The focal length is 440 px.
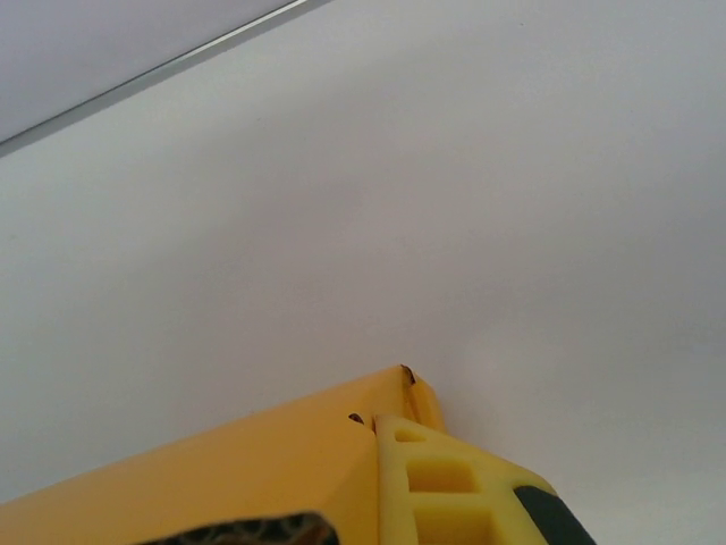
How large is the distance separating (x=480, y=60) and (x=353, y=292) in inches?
6.47

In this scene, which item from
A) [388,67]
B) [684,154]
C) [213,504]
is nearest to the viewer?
[213,504]

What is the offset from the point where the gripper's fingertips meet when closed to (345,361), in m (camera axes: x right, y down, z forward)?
(-0.011, 0.009, 0.125)

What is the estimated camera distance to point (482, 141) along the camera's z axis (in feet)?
0.810

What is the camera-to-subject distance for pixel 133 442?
23.3 centimetres

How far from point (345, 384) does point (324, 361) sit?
0.016 m

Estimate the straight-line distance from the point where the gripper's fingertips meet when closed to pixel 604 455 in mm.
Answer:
129

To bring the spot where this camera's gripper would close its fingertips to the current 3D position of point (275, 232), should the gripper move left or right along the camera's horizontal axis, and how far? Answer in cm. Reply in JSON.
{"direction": "left", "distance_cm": 5.4}

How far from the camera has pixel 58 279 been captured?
29.6 centimetres

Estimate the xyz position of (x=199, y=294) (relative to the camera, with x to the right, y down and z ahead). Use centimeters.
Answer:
(-9.8, 1.3, 25.9)

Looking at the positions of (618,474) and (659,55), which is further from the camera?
(659,55)

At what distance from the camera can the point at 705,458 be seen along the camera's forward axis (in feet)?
0.541

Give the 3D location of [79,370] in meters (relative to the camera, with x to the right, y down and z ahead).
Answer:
(-0.170, 0.059, 0.262)

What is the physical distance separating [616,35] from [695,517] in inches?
9.53

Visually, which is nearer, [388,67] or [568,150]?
[568,150]

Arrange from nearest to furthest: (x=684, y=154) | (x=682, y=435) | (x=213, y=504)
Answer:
(x=213, y=504) → (x=682, y=435) → (x=684, y=154)

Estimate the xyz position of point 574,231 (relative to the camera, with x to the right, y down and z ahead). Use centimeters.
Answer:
(10.1, -2.0, 21.3)

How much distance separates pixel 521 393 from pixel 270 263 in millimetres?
148

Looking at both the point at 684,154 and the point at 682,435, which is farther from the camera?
the point at 684,154

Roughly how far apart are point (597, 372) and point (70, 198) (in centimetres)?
36.0

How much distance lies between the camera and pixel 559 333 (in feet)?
0.644

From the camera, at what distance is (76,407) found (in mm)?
252

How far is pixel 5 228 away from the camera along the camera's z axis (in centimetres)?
33.3

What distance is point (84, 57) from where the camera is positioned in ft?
1.141

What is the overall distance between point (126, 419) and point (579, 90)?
1.008 feet

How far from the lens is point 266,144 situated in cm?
29.2

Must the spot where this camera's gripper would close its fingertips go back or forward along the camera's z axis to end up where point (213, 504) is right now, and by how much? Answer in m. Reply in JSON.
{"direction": "back", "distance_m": 0.031}
